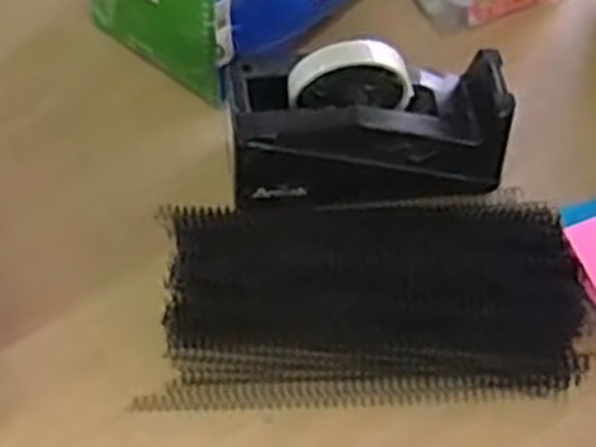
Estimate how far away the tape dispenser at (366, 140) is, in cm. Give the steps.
Endpoints: (232, 136), (514, 120)
Real size ≈ 20.1 cm
Size in pixels = √((514 − 232)² + (136 − 120)²) = 282 px
Focal length ≈ 940 px
Depth = focal length × real size ÷ size in pixels = 940 × 20.1 ÷ 282 = 67.0 cm
